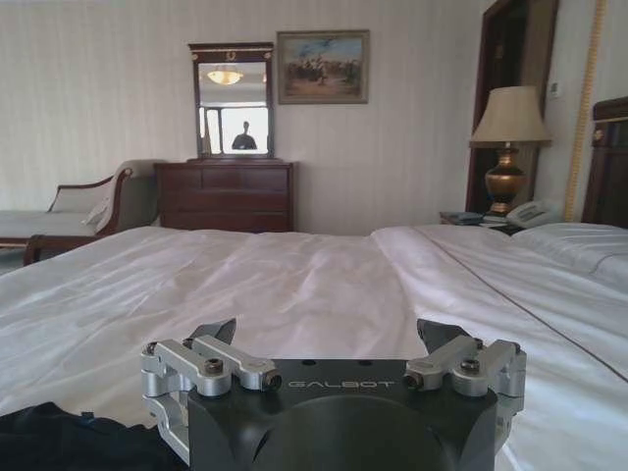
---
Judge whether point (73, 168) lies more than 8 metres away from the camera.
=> No.
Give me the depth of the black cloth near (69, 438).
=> 0.48 metres.
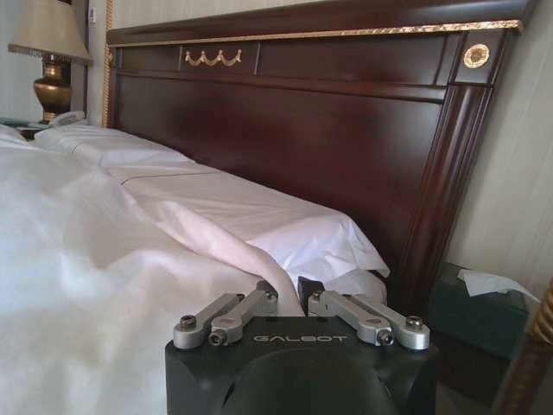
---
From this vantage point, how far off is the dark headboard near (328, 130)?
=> 0.94 metres.
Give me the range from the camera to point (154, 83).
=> 1.59 metres.
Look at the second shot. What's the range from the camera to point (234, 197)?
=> 0.80 metres.
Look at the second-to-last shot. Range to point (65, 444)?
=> 0.47 metres.
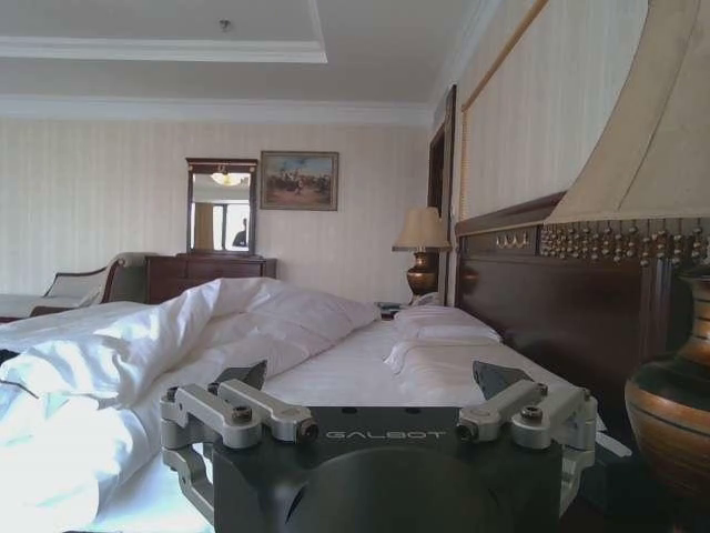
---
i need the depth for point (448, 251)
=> 3.25 metres.
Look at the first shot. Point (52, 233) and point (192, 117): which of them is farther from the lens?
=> Point (192, 117).
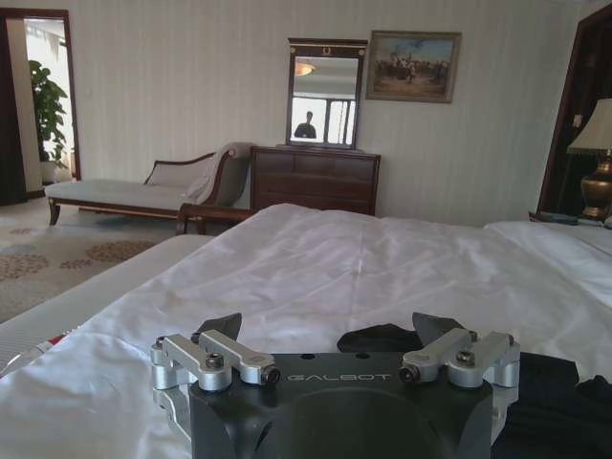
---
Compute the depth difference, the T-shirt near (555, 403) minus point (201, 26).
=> -3.14 metres.
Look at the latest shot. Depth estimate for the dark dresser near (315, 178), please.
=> 3.36 metres.
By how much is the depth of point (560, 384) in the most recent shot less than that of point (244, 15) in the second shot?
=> 0.57 metres.
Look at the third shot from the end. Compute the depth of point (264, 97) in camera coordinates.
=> 1.10 metres.
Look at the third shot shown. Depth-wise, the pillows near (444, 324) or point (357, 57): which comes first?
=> The pillows near (444, 324).
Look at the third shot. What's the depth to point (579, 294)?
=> 1.22 metres.
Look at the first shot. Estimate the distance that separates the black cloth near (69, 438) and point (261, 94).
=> 3.32 metres.
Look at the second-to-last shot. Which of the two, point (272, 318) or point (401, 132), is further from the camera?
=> Point (401, 132).
